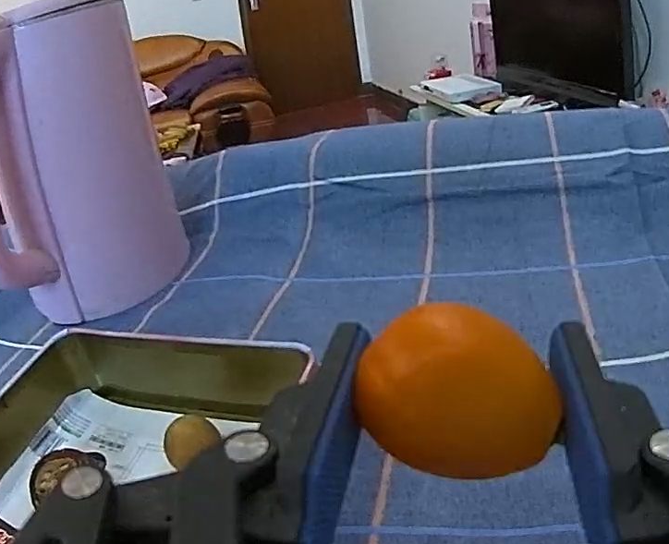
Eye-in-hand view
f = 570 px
depth from camera for the pink plastic kettle at (60, 156)
(a) 13 in
(b) 27 in
(c) 6 in

(a) 13 in

the depth at the spot at (542, 93)?
(a) 34 in
(b) 70 in

(b) 70 in

How much is the distance from the rounded orange at (457, 401) to the blue checked cloth at (661, 211)?
(a) 18 in
(b) 12 in

(b) 12 in

Which is farther out, the spot at (296, 539) or the open rectangular metal tin at (180, 364)?
(a) the open rectangular metal tin at (180, 364)
(b) the spot at (296, 539)

(a) the open rectangular metal tin at (180, 364)

